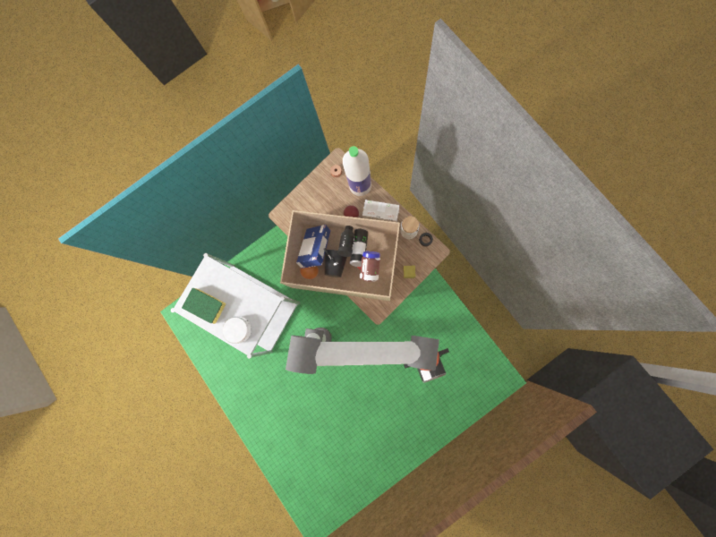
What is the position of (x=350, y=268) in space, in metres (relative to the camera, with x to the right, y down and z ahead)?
(-0.029, 0.002, 1.511)

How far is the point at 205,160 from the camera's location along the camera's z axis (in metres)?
1.40

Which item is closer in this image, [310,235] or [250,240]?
[310,235]

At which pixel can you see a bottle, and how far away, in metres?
(357, 171), 1.318 metres

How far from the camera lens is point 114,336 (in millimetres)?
2451

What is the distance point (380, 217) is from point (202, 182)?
2.259 feet

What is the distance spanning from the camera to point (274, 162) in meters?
1.70

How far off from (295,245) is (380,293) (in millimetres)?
366

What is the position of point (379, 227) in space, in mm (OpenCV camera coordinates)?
(80, -149, 1442)

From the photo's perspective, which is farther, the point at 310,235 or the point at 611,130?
the point at 611,130

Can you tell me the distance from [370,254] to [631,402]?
1254 mm

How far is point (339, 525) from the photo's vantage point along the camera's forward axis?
4.537 feet

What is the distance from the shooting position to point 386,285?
1.49 m

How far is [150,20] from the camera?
7.428ft

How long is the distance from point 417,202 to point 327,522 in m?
1.73

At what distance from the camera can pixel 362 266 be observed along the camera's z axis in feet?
4.47

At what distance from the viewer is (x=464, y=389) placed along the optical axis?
4.650 feet

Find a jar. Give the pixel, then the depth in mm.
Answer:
(409, 227), 1413 mm

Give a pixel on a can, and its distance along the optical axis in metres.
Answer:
(359,246), 1.402 metres
